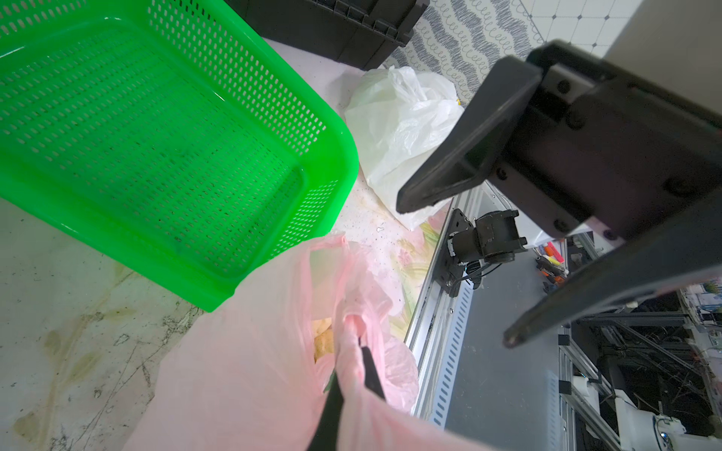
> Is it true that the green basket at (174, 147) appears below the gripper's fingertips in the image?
nope
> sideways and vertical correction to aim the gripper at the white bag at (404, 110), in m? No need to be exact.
0.08 metres right, 0.05 metres up
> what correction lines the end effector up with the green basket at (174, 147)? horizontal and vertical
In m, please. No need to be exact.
0.22 metres left, 0.02 metres up
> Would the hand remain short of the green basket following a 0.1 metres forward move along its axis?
yep
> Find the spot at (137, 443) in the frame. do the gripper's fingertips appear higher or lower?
higher
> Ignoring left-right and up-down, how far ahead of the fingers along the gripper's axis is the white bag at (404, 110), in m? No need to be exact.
approximately 0.36 metres
